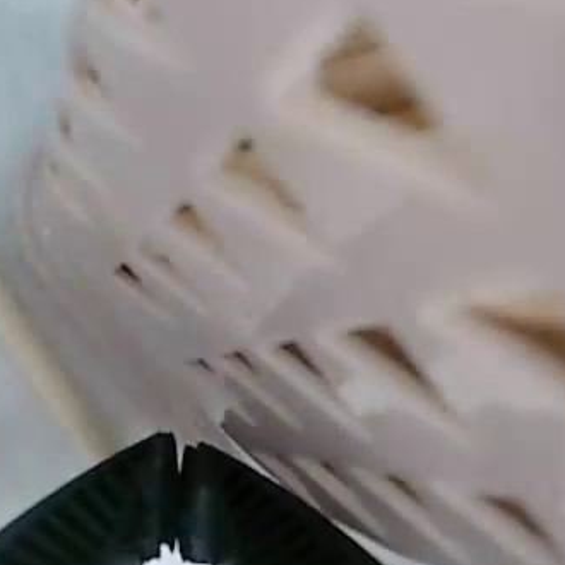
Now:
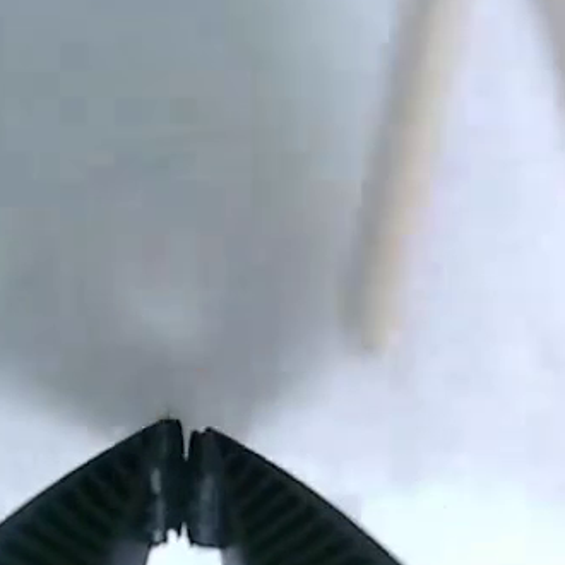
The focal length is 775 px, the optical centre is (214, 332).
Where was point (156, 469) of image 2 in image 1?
on the gripper
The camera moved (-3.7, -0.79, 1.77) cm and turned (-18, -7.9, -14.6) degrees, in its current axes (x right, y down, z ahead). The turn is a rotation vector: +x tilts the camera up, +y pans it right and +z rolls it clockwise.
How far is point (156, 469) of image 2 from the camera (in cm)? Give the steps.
In image 1: it moves with the camera, so can't triangulate
Depth by eye ≈ 12.0 cm
